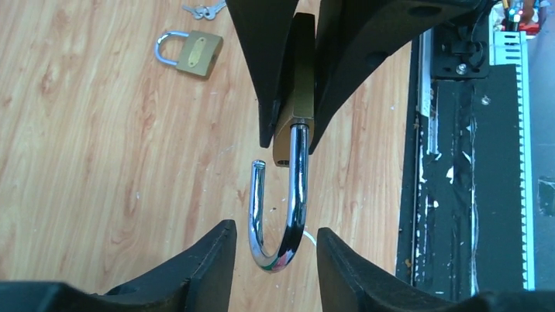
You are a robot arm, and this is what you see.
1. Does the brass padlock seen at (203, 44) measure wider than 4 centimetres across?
yes
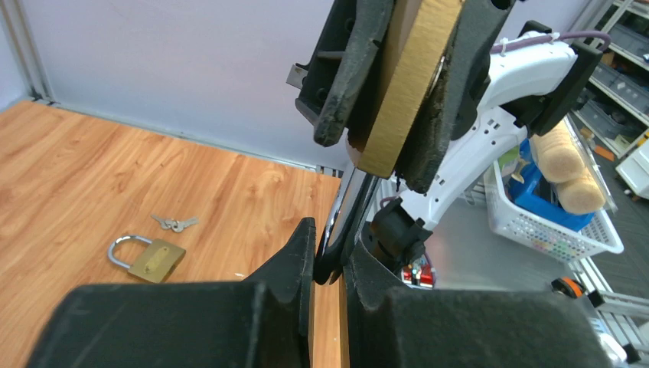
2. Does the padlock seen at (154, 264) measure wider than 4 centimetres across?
yes
